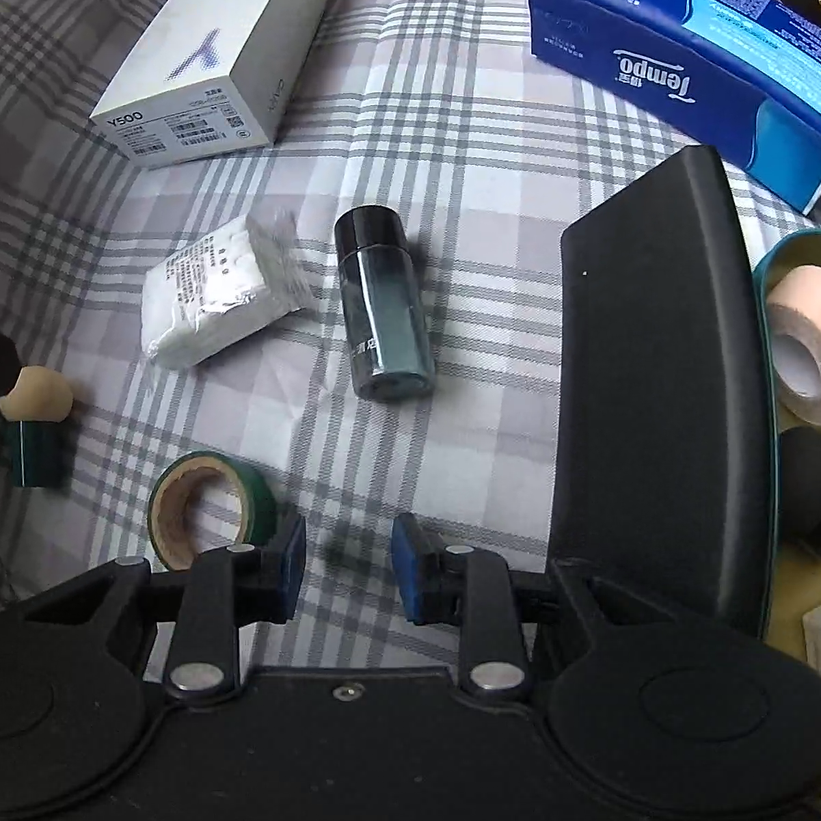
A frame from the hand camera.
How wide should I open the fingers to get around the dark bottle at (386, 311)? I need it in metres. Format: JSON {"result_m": 0.027}
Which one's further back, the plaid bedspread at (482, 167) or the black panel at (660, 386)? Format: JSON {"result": "plaid bedspread"}
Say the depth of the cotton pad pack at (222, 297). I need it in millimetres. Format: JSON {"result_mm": 182}
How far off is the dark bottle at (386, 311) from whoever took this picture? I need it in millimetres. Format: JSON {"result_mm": 163}
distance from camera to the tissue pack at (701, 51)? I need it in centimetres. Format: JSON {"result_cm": 12.6}
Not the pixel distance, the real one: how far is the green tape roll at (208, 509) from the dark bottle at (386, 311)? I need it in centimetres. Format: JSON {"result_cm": 10.0}
